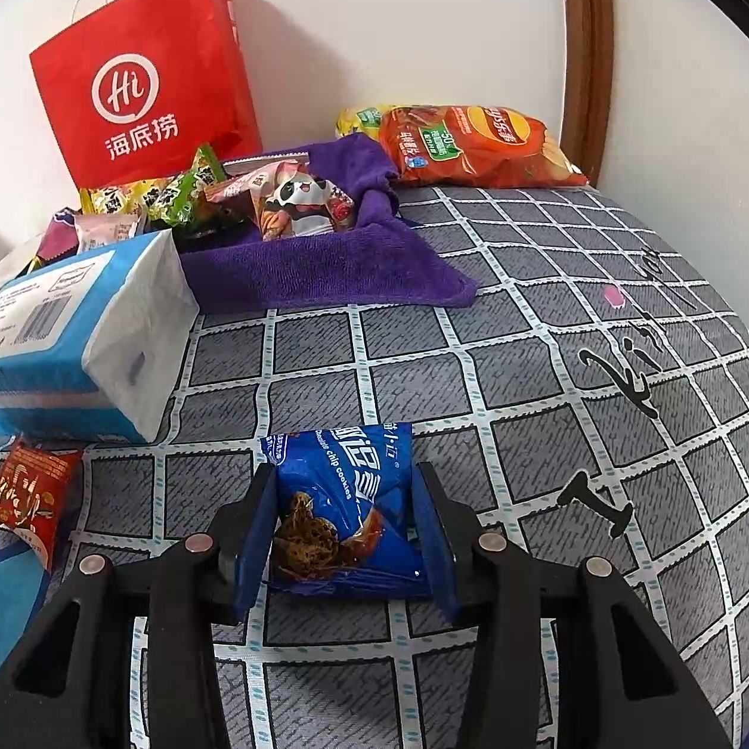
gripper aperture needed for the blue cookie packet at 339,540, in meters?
0.040 m wide.

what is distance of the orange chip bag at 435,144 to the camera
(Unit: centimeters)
That's 26.7 cm.

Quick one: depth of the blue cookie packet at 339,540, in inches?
The depth is 3.9 in.

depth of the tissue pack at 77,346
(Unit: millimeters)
About 105 mm.

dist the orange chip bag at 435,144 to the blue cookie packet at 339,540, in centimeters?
It's about 31.3 cm.

